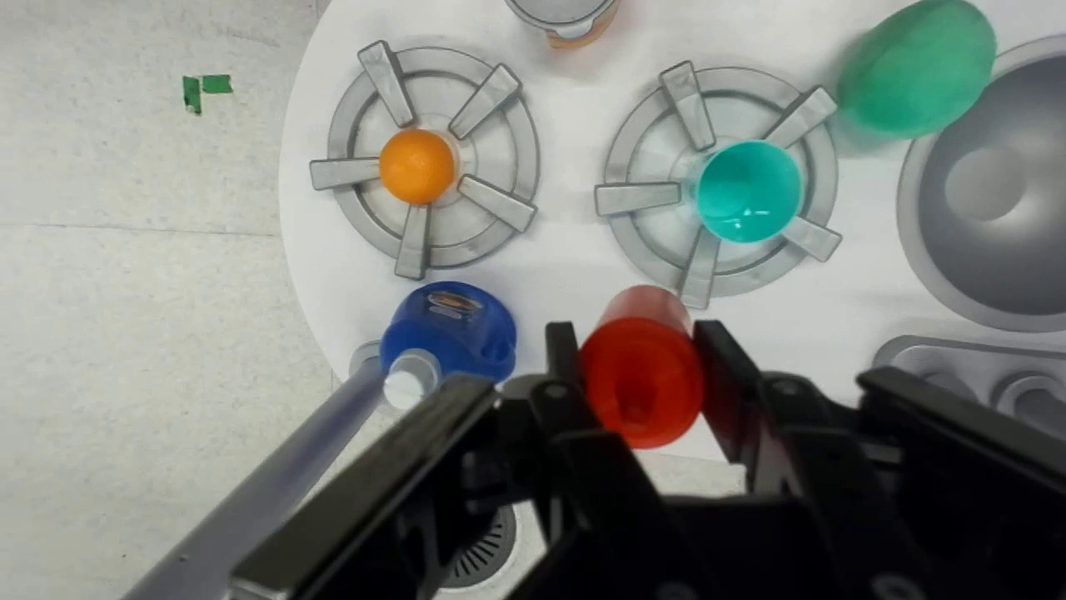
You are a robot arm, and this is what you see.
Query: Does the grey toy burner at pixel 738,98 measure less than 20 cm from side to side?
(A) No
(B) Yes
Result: B
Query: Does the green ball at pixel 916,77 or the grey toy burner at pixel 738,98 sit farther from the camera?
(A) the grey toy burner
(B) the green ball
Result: A
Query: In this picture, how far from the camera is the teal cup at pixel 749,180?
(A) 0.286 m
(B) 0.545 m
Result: A
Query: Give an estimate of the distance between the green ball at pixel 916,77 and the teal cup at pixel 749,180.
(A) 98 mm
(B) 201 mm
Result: A
